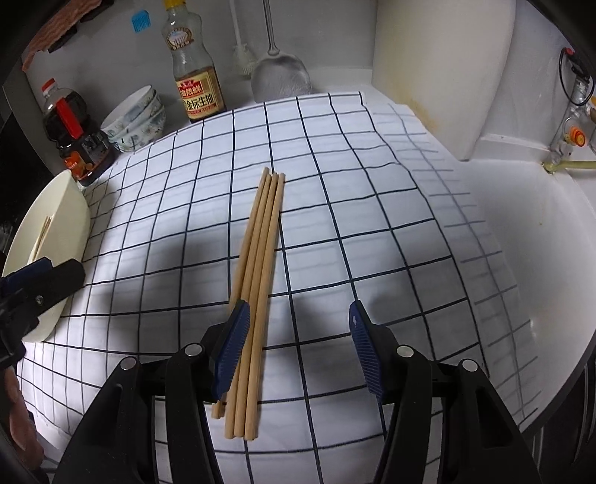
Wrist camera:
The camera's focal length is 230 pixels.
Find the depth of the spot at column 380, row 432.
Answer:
around 4.4 inches
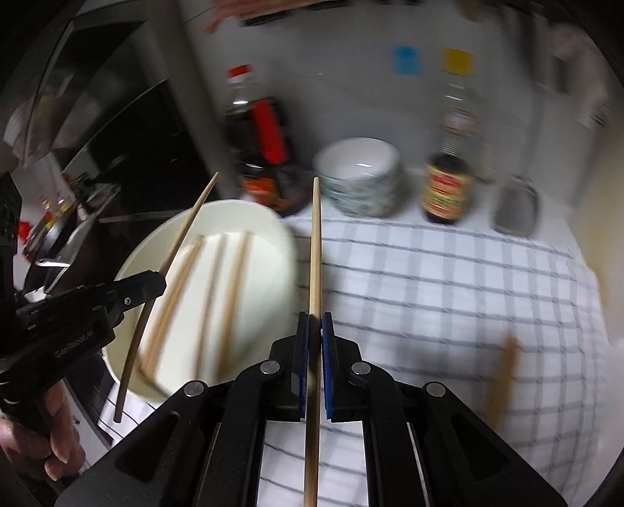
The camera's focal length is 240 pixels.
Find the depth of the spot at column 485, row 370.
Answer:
around 7.7 inches
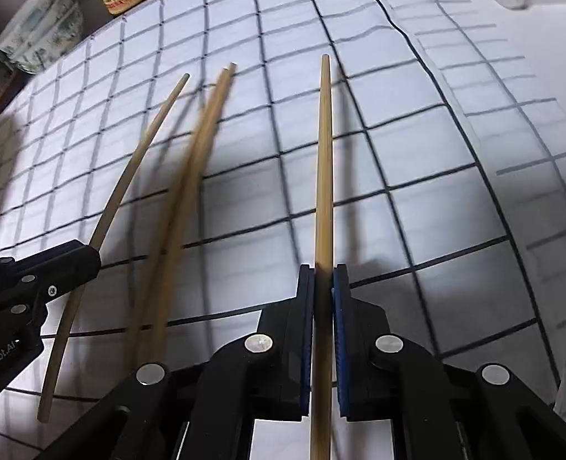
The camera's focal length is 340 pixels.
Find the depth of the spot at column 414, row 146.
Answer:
around 6.2 inches
